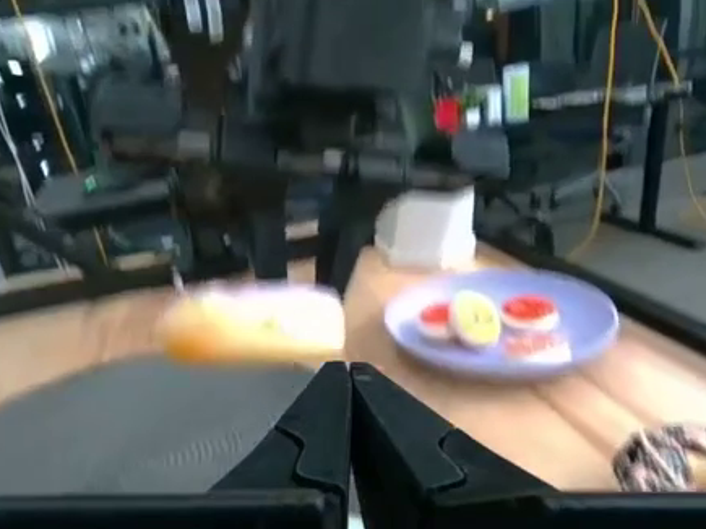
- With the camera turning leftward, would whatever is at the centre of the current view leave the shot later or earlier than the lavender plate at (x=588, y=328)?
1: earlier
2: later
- 2
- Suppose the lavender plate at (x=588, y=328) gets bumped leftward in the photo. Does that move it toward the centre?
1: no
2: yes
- 2
